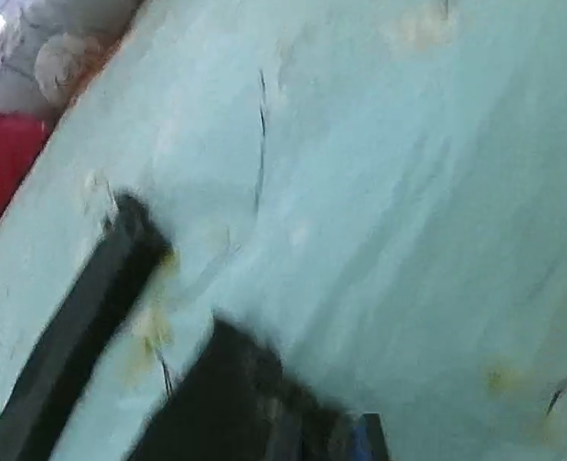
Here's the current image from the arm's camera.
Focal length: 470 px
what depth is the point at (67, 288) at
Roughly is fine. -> 39 centimetres
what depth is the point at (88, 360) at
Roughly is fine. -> 27 centimetres
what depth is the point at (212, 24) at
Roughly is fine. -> 47 centimetres
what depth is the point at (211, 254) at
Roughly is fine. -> 24 centimetres
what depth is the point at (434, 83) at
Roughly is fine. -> 19 centimetres
